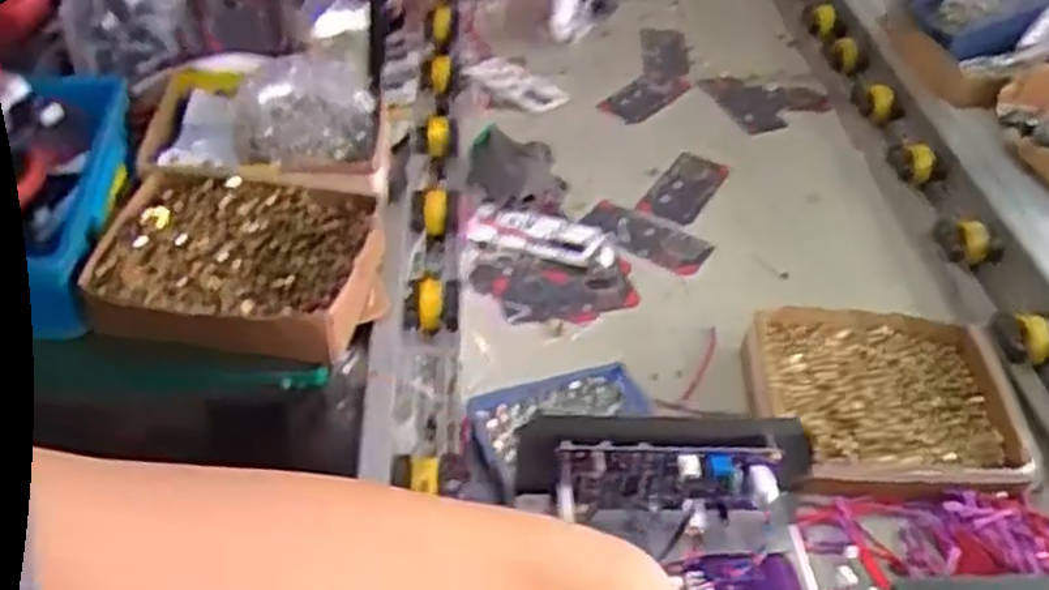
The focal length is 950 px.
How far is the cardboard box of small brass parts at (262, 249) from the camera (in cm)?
81.1
